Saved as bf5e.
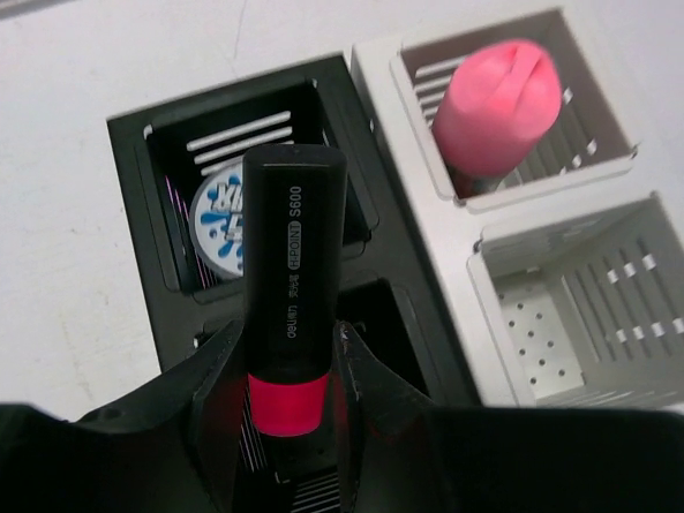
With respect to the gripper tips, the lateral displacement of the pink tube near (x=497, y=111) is 0.072 m to the right.
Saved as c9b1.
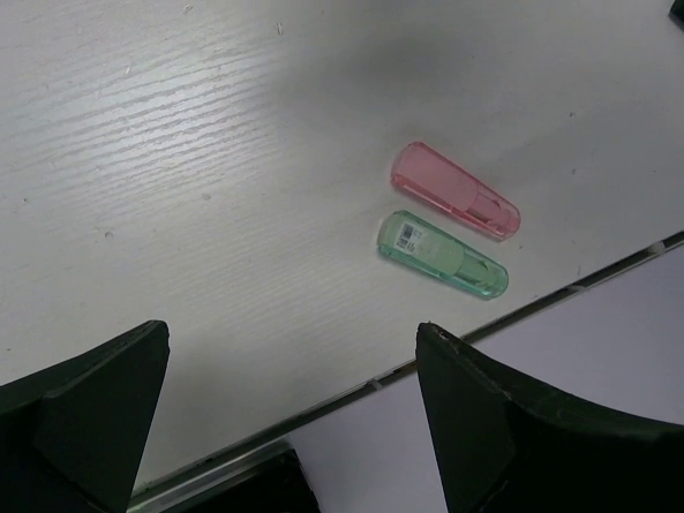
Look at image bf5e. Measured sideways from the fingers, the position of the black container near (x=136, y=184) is 0.065 m to the left.
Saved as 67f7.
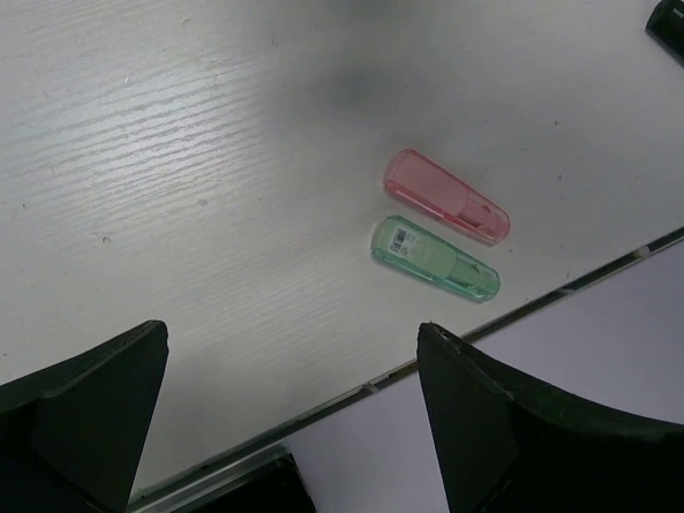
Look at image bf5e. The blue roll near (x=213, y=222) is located 0.089 m from the end effector's fingertips.
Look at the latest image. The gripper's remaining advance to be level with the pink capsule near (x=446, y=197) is 0.124 m.
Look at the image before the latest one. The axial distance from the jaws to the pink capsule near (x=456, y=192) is 0.122 m.
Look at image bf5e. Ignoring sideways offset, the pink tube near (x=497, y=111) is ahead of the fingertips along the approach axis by 0.066 m.
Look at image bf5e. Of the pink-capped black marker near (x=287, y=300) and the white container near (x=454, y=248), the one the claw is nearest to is the pink-capped black marker.
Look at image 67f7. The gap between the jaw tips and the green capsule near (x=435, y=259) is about 0.142 m.
